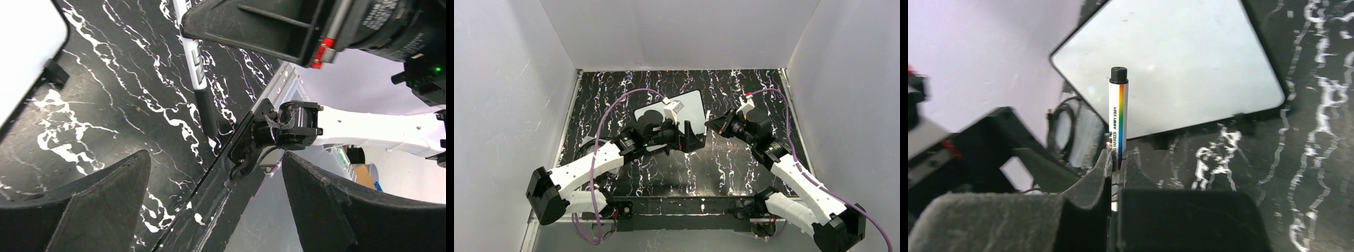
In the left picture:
Would the hand remain short of the whiteboard at 21,46 following a 22 centimetres forward move along its axis?
no
Horizontal alignment with the whiteboard at 21,46 requires moving which way, left or right?
left
